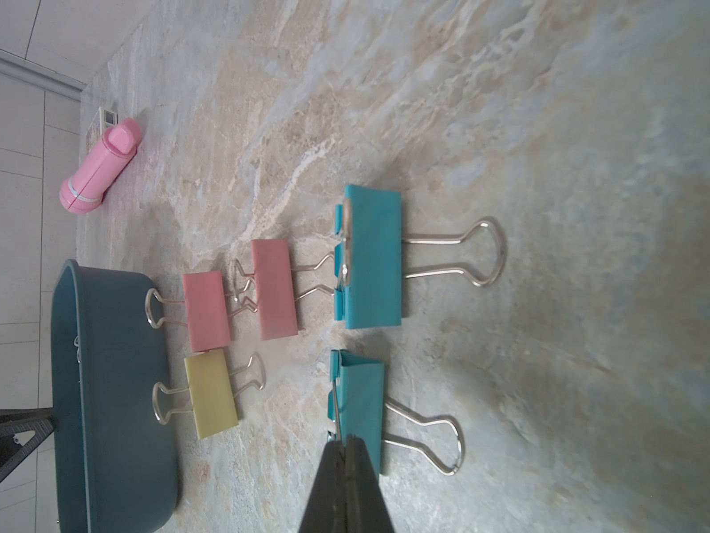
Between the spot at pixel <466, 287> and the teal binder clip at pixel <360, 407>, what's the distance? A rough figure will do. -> ~0.06 m
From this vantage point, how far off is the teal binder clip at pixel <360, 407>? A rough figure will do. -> Estimated at 0.12 m.
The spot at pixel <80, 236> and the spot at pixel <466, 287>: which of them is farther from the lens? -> That would be the spot at pixel <80, 236>.
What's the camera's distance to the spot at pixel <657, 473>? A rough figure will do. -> That's 0.08 m.
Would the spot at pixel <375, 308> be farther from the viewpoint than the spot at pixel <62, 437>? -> no
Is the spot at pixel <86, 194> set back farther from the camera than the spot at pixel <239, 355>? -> yes
